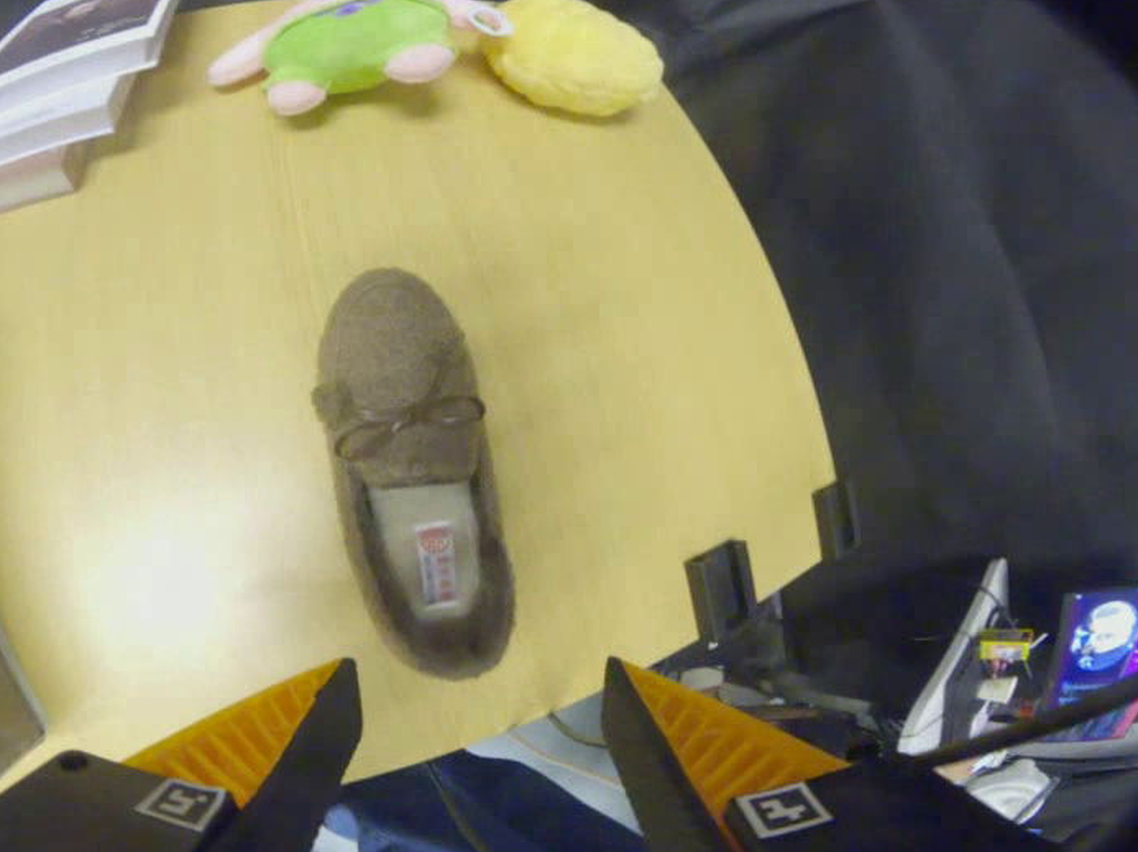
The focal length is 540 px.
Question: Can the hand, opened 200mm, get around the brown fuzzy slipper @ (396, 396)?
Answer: yes

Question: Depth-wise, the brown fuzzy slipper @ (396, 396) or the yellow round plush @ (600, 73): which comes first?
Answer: the brown fuzzy slipper

